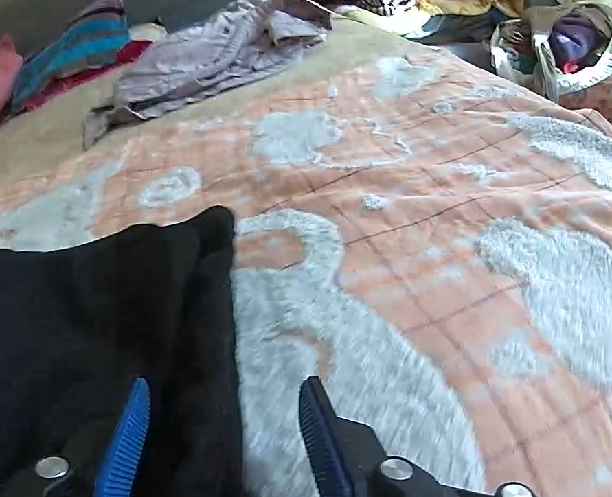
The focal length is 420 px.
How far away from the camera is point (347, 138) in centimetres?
37.9

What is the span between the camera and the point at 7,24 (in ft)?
4.68

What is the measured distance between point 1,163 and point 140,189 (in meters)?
0.64

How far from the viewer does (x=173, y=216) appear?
33.9 cm

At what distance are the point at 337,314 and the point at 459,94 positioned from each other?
1.076ft

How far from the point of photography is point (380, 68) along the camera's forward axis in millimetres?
534

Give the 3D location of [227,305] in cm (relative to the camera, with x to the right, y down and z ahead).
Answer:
(-3.5, 2.5, 18.5)

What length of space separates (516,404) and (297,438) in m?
0.09

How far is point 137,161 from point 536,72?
1.17 metres

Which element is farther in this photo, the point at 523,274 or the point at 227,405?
the point at 523,274

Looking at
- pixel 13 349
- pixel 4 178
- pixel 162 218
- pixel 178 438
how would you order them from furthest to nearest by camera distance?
pixel 4 178 → pixel 162 218 → pixel 13 349 → pixel 178 438

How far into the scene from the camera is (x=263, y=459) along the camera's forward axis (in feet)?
0.50

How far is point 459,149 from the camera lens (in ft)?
1.06

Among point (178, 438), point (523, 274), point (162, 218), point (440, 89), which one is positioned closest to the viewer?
point (178, 438)

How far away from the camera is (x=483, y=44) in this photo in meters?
1.29

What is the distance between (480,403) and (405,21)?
144.1 centimetres

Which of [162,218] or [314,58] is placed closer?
[162,218]

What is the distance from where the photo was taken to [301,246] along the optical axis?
0.26 m

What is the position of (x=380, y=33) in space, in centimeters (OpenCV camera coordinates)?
(17.1, -44.0, 78.1)

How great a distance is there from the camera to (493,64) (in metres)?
1.19

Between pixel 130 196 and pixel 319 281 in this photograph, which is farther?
pixel 130 196

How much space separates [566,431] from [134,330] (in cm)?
19.1

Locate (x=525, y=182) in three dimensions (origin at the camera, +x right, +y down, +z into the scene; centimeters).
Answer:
(15.8, -4.8, 26.8)
